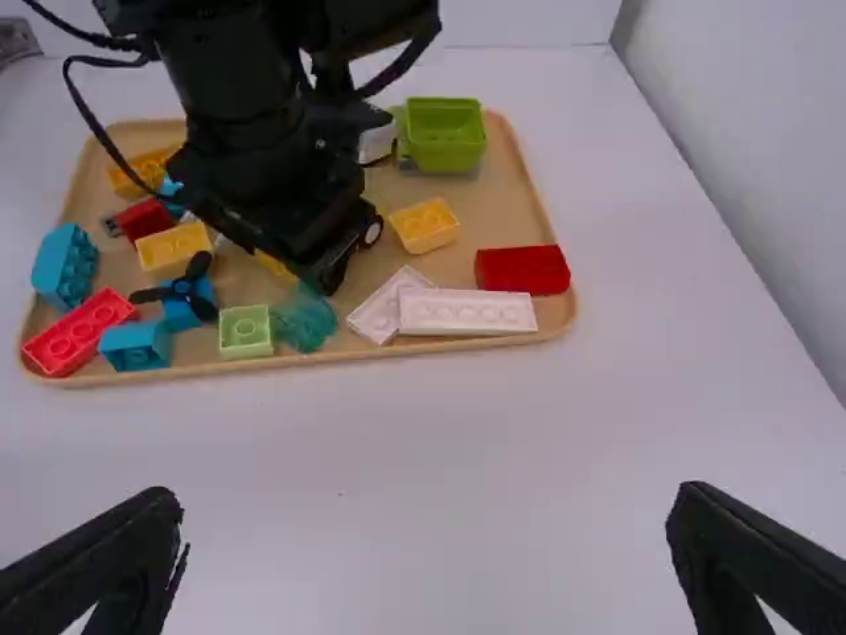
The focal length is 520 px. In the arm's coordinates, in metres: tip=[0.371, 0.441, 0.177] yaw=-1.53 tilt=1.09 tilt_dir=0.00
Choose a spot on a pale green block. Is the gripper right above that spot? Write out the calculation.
Pale green block: pixel (245, 332)
Where the gripper would land: (400, 633)
Error right in the image ≈ -0.107 m
Error up in the image ≈ 0.168 m
Image right, in the arm's axes = (cos(yaw), sin(yaw)) = (cos(-1.53), sin(-1.53)) = (0.041, -0.999)
Image up, in the arm's axes = (-sin(yaw), cos(yaw)) = (0.999, 0.041)
Move = error right × image right + error up × image up = -0.107 × (0.041, -0.999) + 0.168 × (0.999, 0.041) = (0.163, 0.114) m
Goal = tip + move = (0.371, 0.441) + (0.163, 0.114) = (0.534, 0.555) m
Distance to move = √(0.163² + 0.114²) = 0.199 m
Lined up (within 0.02 m)? 0.199 ≥ 0.02, so no
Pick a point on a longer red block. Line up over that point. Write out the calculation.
Longer red block: pixel (79, 332)
Where the gripper would land: (400, 633)
Error right in the image ≈ -0.217 m
Error up in the image ≈ 0.167 m
Image right, in the arm's axes = (cos(yaw), sin(yaw)) = (cos(-1.53), sin(-1.53)) = (0.041, -0.999)
Image up, in the arm's axes = (-sin(yaw), cos(yaw)) = (0.999, 0.041)
Move = error right × image right + error up × image up = -0.217 × (0.041, -0.999) + 0.167 × (0.999, 0.041) = (0.158, 0.224) m
Goal = tip + move = (0.371, 0.441) + (0.158, 0.224) = (0.529, 0.665) m
Distance to move = √(0.158² + 0.224²) = 0.274 m
Lined up before the move (within 0.02 m)? 0.274 ≥ 0.02, so no
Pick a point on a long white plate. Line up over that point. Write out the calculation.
Long white plate: pixel (468, 312)
Where the gripper would land: (400, 633)
Error right in the image ≈ 0.041 m
Error up in the image ≈ 0.190 m
Image right, in the arm's axes = (cos(yaw), sin(yaw)) = (cos(-1.53), sin(-1.53)) = (0.041, -0.999)
Image up, in the arm's axes = (-sin(yaw), cos(yaw)) = (0.999, 0.041)
Move = error right × image right + error up × image up = 0.041 × (0.041, -0.999) + 0.190 × (0.999, 0.041) = (0.191, -0.033) m
Goal = tip + move = (0.371, 0.441) + (0.191, -0.033) = (0.562, 0.408) m
Distance to move = √(0.191² + (-0.033)²) = 0.194 m
Lined up before the move (within 0.02 m)? 0.194 ≥ 0.02, so no
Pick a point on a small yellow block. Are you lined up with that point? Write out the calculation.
Small yellow block: pixel (424, 225)
Where the gripper would land: (400, 633)
Error right in the image ≈ 0.010 m
Error up in the image ≈ 0.268 m
Image right, in the arm's axes = (cos(yaw), sin(yaw)) = (cos(-1.53), sin(-1.53)) = (0.041, -0.999)
Image up, in the arm's axes = (-sin(yaw), cos(yaw)) = (0.999, 0.041)
Move = error right × image right + error up × image up = 0.010 × (0.041, -0.999) + 0.268 × (0.999, 0.041) = (0.268, 0.001) m
Goal = tip + move = (0.371, 0.441) + (0.268, 0.001) = (0.639, 0.442) m
Distance to move = √(0.268² + 0.001²) = 0.268 m
Lined up (within 0.02 m)? 0.268 ≥ 0.02, so no
